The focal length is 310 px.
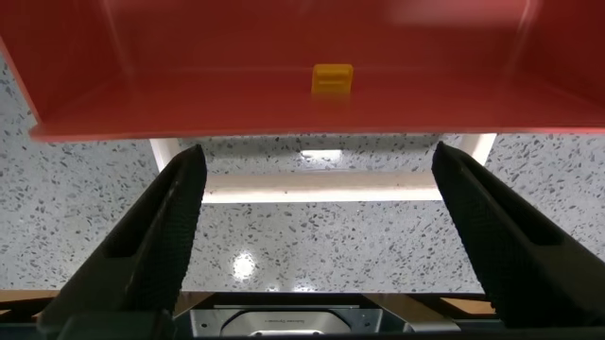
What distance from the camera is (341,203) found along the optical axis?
192 mm

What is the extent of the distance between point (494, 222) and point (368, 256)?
14.3 cm

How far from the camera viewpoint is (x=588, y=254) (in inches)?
2.74

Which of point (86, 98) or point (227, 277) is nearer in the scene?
point (86, 98)

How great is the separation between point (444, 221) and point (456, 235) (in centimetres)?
1.7

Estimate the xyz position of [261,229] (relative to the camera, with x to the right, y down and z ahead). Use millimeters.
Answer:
(-23, 39, 200)

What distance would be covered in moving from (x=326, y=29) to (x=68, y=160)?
0.156 meters

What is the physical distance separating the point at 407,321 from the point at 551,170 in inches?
8.34

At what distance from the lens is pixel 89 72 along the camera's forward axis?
0.118 meters

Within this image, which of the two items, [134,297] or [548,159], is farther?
[548,159]

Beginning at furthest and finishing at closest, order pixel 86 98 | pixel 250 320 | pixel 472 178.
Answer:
pixel 250 320
pixel 86 98
pixel 472 178

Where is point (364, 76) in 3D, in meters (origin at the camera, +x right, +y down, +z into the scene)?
(0.031, -0.042, 0.139)

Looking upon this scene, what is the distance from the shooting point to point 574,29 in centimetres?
11.7

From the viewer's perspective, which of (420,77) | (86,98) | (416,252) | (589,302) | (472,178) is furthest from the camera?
(416,252)

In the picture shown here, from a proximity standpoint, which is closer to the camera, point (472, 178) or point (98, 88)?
point (472, 178)

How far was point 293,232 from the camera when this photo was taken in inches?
7.97

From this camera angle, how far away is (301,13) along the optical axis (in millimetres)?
135

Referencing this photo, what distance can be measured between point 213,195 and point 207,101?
51 millimetres

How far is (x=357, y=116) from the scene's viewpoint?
0.098 metres

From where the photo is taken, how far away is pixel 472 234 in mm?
94

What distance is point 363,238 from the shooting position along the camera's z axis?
0.680 feet

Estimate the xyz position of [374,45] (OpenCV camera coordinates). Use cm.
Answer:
(3.7, -5.8, 14.2)
